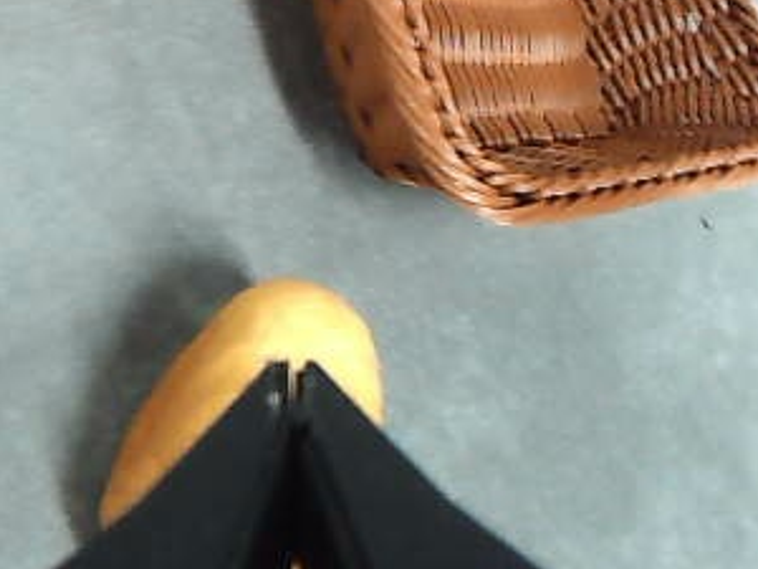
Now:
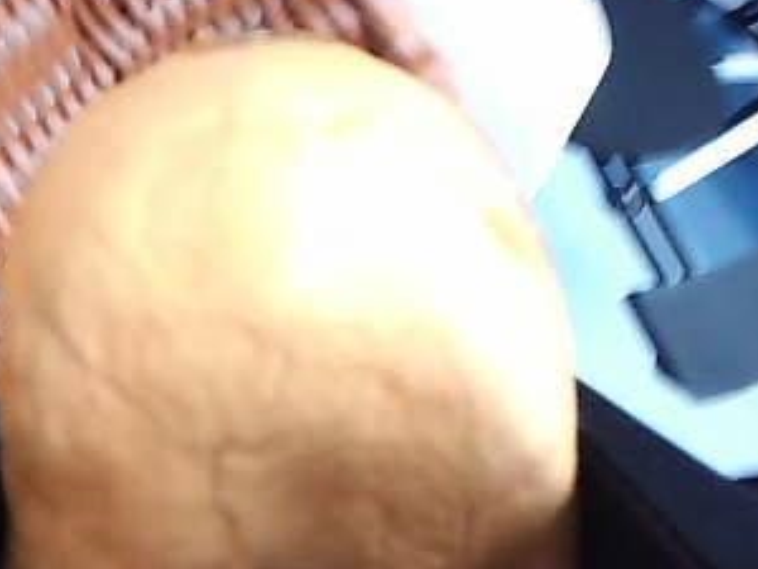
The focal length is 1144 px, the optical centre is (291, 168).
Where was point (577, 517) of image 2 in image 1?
on the gripper
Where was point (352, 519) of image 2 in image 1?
out of view
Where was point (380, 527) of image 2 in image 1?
out of view
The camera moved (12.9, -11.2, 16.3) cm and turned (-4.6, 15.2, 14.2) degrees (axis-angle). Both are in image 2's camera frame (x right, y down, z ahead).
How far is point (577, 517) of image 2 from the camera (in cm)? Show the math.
Same point in image 1: it moves with the camera, so can't triangulate
Estimated depth ≈ 10.9 cm
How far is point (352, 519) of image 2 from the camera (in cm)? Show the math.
Same point in image 1: out of view, so can't triangulate
Estimated depth ≈ 9.4 cm
